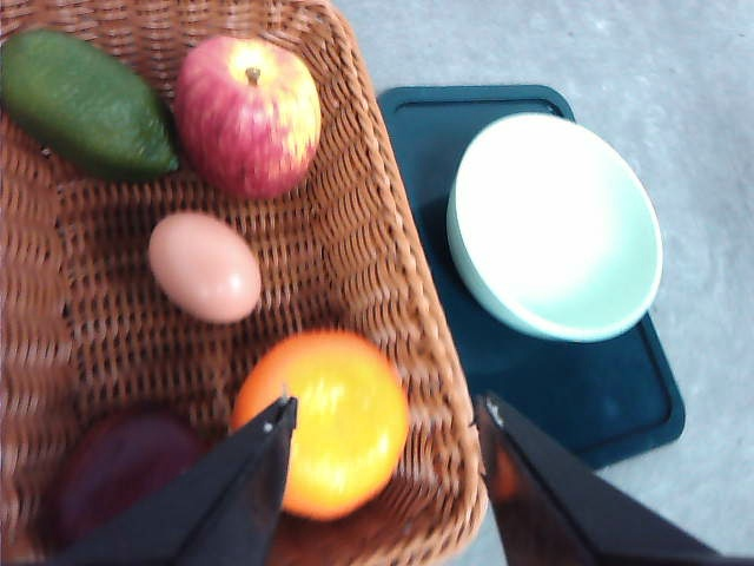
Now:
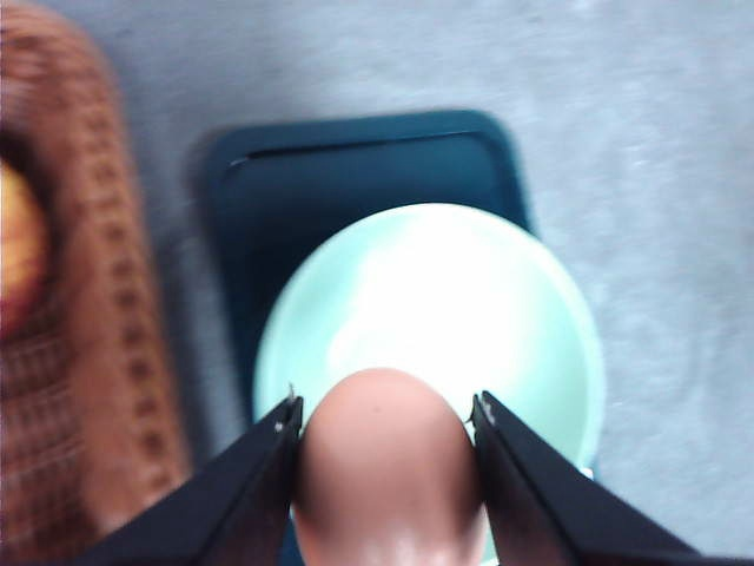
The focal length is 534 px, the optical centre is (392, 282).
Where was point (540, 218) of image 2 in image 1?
hidden
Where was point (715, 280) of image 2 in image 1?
[719, 211]
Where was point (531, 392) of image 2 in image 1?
[613, 252]
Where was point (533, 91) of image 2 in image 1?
[576, 78]
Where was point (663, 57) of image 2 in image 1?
[660, 62]
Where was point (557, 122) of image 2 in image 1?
[595, 99]
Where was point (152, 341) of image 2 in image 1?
[397, 176]
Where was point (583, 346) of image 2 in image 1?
[649, 210]
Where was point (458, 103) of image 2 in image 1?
[528, 83]
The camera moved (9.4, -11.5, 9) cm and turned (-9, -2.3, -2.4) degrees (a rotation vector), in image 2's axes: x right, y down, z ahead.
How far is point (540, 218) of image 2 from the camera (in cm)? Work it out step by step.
Same point in image 1: hidden, so can't triangulate
Depth by eye ~ 30.3 cm
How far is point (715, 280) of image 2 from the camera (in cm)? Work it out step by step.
Same point in image 1: (719, 211)
Lens distortion: small
With the camera's turn undone = (719, 211) rotated by (9, 2.3, 2.4) degrees = (765, 135)
Disparity in y = 135 - 280 = -145 px
Pixels from centre = 135 - 282 = -147 px
Depth = (focal length * move down - pixels from centre * move ahead) / disparity = (534 * (-11.5) - (-147) * 9) / (-145) = (-6141 - (-1323)) / (-145) = -4818 / (-145) = 33.2 cm
